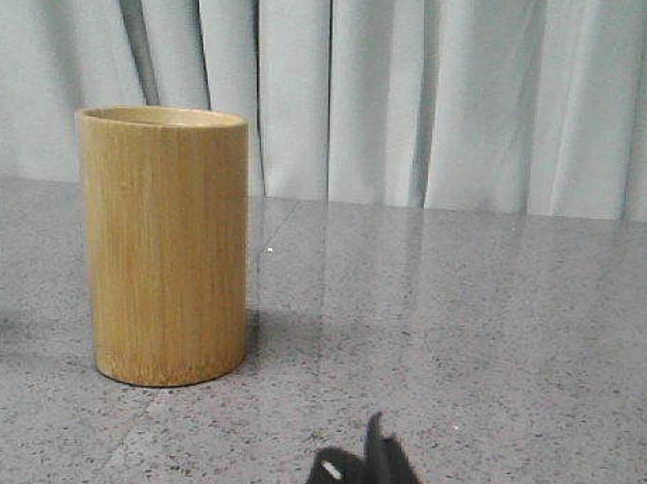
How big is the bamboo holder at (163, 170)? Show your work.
True size ~ 15.0 cm
Opposite edges: (161, 107), (161, 386)
Size in the image = 386 - 107 = 279 px
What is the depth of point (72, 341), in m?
0.398
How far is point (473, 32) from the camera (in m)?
0.687
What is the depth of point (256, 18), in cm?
72.4
